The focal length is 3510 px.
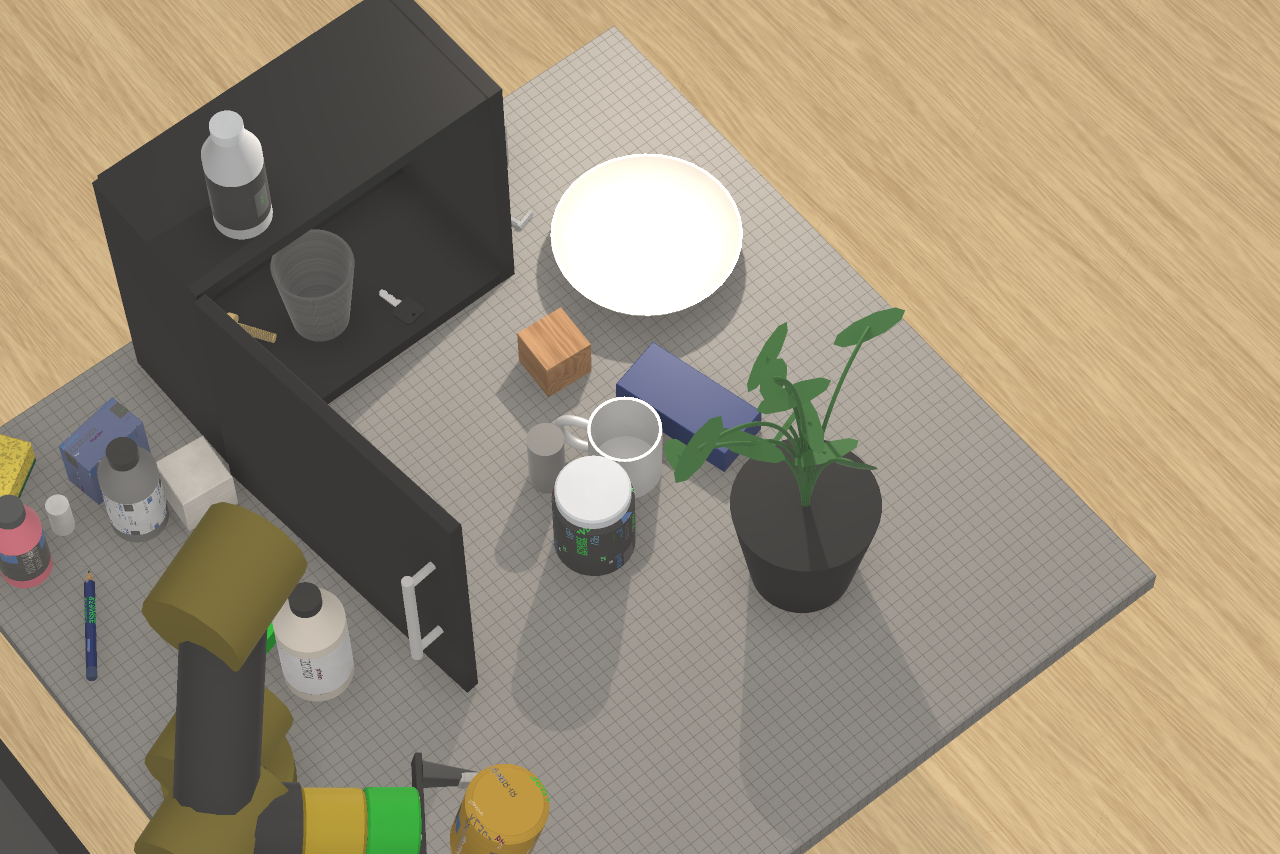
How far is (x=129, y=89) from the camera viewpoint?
15.390 ft

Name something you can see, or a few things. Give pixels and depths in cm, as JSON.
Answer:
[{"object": "cylinder", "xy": [60, 515], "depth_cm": 333.4}]

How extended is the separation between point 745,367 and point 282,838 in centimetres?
79.5

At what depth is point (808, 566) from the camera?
3.205m

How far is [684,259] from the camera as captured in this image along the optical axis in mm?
3516

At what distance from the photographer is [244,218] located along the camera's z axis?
312.7 centimetres

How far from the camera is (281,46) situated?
15.501ft

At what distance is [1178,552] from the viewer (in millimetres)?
4337

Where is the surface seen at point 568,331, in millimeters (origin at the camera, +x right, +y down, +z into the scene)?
(-70, -93, 3419)

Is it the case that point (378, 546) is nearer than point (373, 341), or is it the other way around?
point (378, 546)

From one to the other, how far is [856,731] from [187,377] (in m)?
0.715

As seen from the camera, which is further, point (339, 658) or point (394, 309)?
point (394, 309)

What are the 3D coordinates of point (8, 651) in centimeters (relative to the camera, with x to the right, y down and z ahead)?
(-77.0, 27.4, 427.8)

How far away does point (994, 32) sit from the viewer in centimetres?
473.0

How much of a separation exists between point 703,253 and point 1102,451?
3.455ft

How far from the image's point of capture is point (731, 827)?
3.215 meters

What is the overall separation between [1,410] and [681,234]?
4.142 feet

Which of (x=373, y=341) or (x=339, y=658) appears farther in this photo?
(x=373, y=341)
